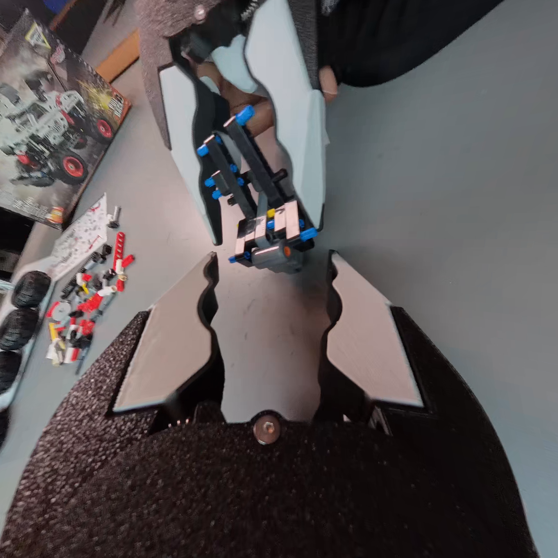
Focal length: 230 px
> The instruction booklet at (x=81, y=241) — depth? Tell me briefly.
About 34.9 cm from the camera.
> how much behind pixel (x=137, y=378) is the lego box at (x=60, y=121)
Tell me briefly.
I'd say 29.8 cm.
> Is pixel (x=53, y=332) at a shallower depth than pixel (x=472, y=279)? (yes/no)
no
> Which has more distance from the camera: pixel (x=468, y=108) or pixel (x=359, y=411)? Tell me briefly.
Pixel (x=468, y=108) is deeper.
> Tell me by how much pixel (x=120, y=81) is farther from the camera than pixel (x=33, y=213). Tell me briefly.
14.6 cm, approximately.
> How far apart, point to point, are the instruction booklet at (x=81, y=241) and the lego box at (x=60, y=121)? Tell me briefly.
Approximately 19.6 cm.
